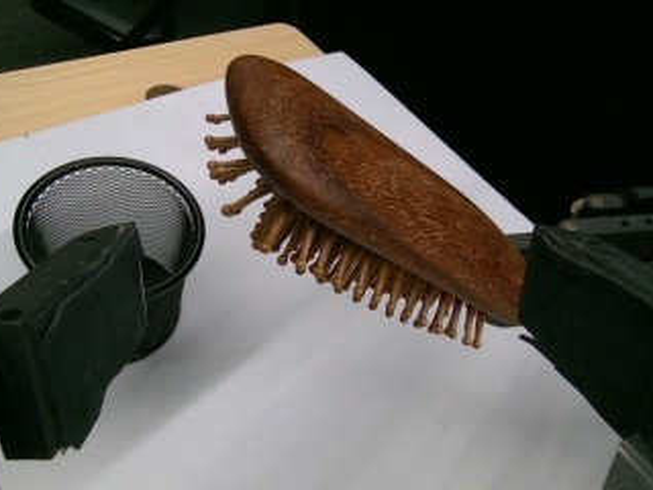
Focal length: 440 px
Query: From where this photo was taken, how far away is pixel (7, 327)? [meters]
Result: 0.060 m.
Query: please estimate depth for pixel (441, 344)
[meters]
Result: 0.376 m.
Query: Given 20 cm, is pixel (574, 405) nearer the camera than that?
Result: No.
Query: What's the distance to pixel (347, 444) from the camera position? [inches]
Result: 11.8 in.
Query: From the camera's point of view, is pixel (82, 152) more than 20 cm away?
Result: Yes.
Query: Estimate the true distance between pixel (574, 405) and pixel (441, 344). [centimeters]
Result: 13.2 cm.
